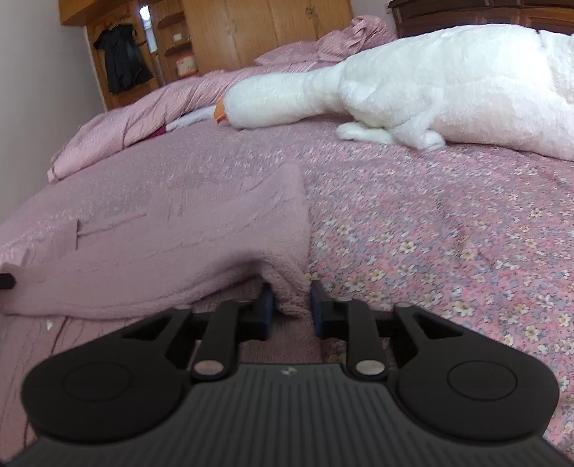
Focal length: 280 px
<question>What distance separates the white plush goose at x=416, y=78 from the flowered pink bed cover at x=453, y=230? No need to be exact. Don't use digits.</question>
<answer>Two hundred fourteen millimetres.</answer>
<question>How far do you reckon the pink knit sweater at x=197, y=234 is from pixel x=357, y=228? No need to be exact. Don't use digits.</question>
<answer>One hundred thirty-nine millimetres.</answer>
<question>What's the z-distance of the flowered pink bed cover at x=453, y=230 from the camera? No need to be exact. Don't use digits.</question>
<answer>One hundred seventy-five millimetres.</answer>
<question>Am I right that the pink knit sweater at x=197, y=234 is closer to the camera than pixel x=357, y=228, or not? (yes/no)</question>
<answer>No.</answer>
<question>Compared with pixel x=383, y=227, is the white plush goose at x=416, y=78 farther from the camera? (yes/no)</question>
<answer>Yes.</answer>
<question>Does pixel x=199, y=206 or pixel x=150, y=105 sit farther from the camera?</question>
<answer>Pixel x=150, y=105.</answer>
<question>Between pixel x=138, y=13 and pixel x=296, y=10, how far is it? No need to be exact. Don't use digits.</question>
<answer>One thousand nine hundred thirty-one millimetres.</answer>
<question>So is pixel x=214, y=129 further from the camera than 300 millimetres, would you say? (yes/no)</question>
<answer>Yes.</answer>
